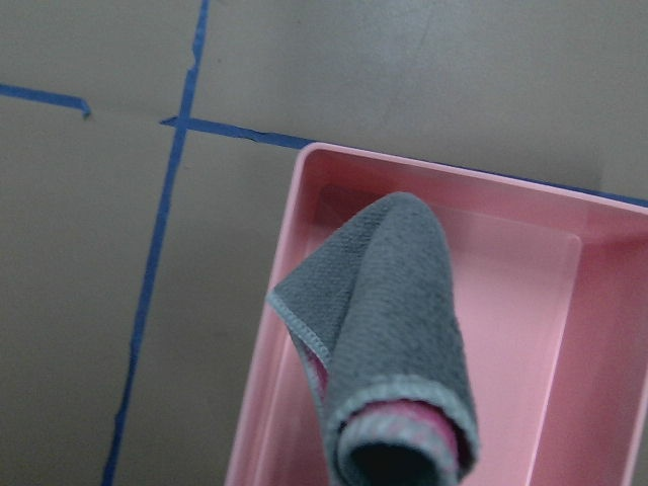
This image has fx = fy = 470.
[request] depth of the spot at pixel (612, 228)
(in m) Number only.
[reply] 0.336
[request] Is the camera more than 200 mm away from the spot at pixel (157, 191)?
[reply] Yes
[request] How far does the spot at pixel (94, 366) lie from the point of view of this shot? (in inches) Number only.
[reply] 15.9
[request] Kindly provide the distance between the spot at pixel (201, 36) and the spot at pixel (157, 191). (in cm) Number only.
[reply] 13.8
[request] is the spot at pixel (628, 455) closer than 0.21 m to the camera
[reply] No
